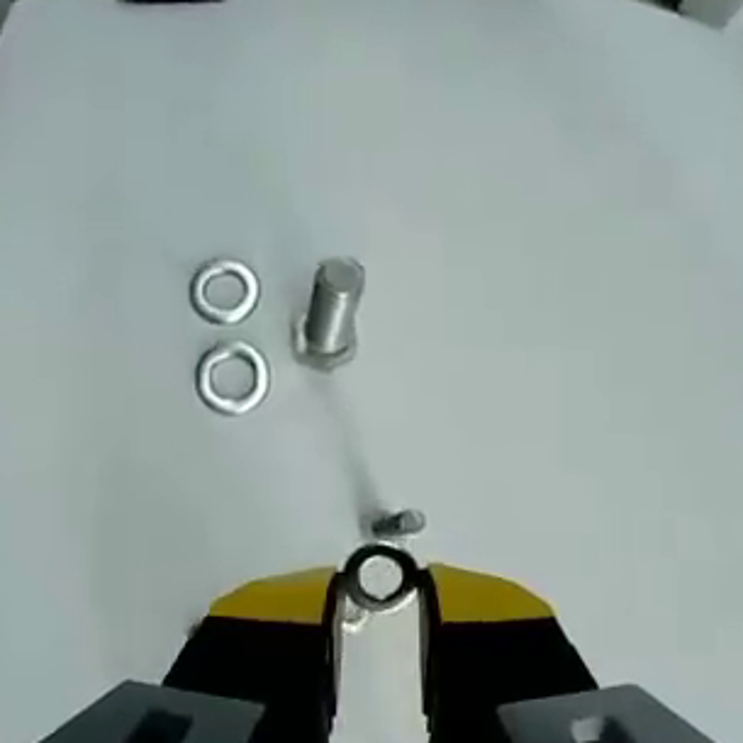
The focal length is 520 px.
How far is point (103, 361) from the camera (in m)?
0.23
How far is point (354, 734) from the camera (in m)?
0.18
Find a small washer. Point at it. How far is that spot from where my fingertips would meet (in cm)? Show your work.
Where the fingertips would meet: at (401, 550), depth ≈ 12.8 cm
Small washer: at (225, 269), depth ≈ 26.3 cm
Ahead = object depth − fingertip depth = 26.3 − 12.8 = 13.5 cm
Right of the fingertips ≈ -8.1 cm
Down from the fingertips ≈ -9.3 cm
Straight-line distance = √(ahead² + right² + down²) = √(13.5² + (-8.1)² + (-9.3)²) = 18.3 cm
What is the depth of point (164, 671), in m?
0.18
